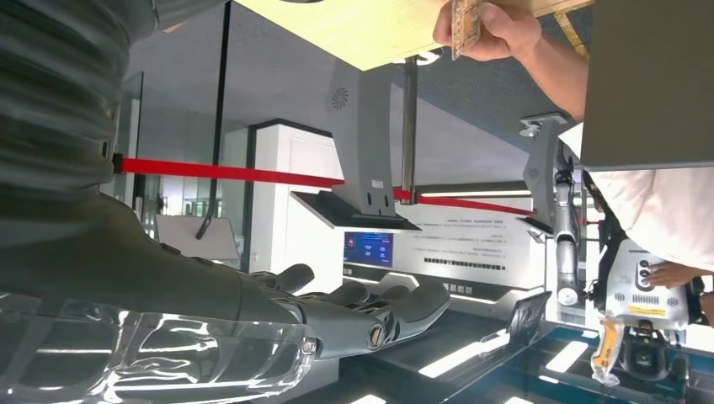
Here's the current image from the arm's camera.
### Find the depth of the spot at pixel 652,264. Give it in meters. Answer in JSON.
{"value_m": 1.656}

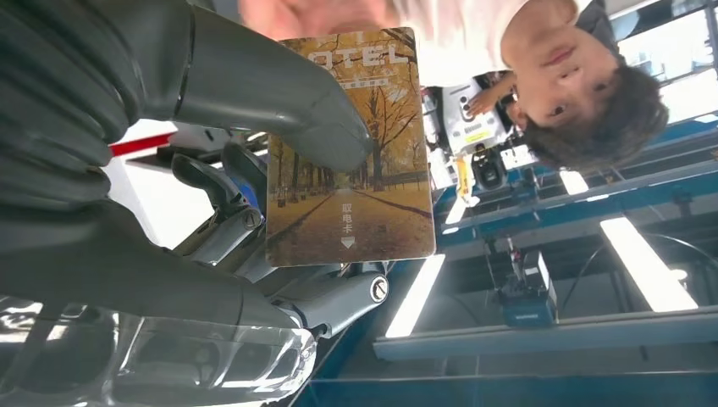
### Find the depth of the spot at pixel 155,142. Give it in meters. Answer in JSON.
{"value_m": 1.528}

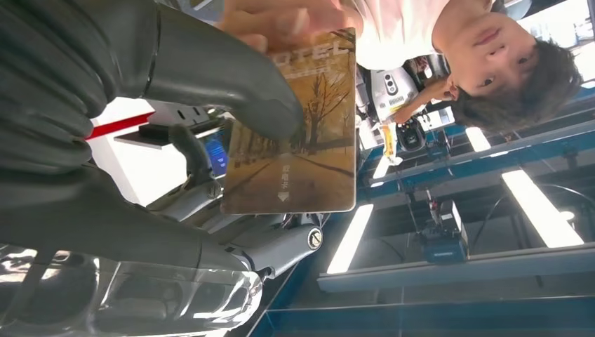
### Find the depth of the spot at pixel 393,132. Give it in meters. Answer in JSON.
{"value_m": 2.270}

